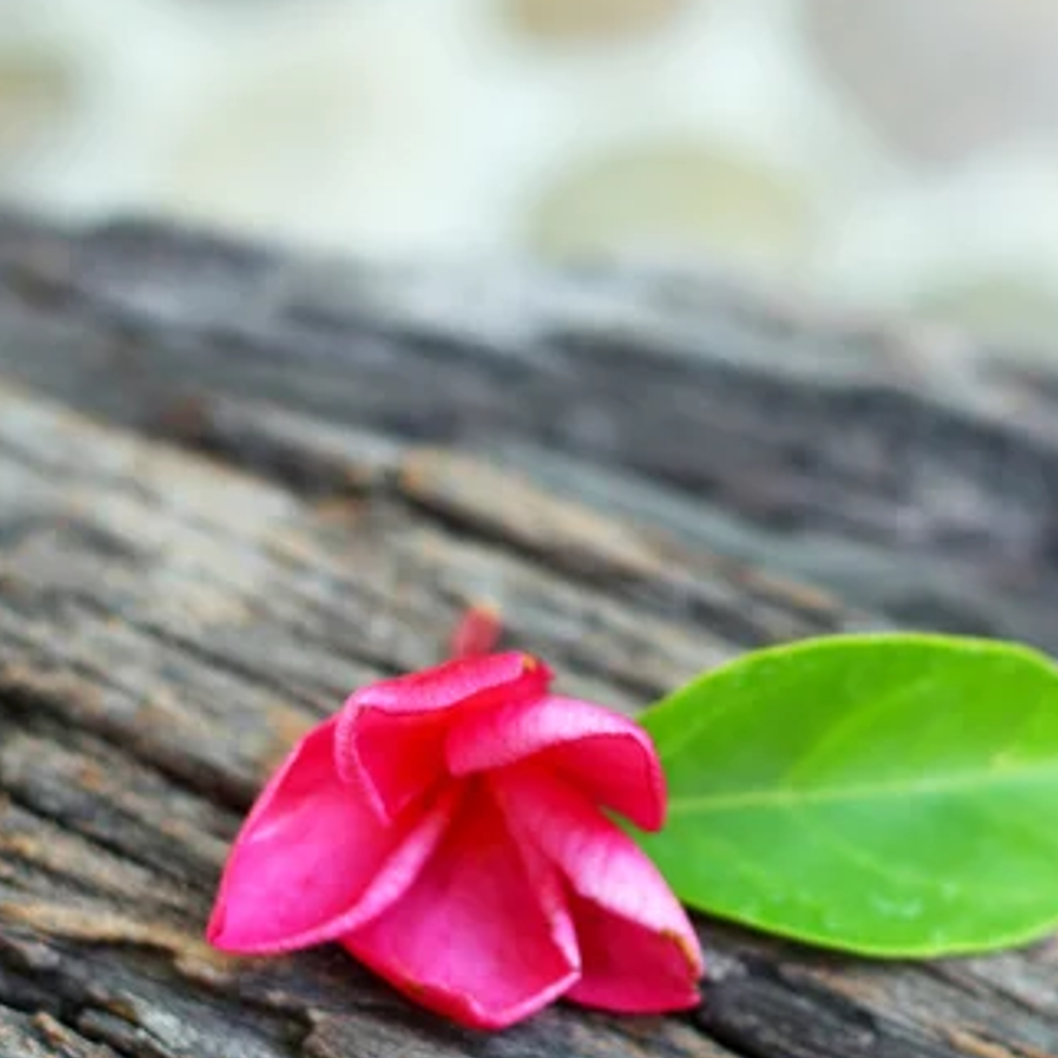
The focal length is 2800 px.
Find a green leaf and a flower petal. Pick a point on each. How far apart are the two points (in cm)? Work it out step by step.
Green leaf: pixel (905, 793), depth ≈ 26.0 cm
Flower petal: pixel (317, 855), depth ≈ 24.0 cm
Difference across the image ≈ 5.1 cm
Depth difference = 26.0 - 24.0 = 2.0 cm
Total distance = sqrt(difference across the image^2 + depth difference^2) = sqrt(5.1^2 + 2.0^2) = 5.5 cm
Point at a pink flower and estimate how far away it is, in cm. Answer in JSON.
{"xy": [471, 849], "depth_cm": 24.4}
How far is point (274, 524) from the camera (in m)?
0.292
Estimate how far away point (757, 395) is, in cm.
34.3
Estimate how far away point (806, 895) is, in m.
0.256
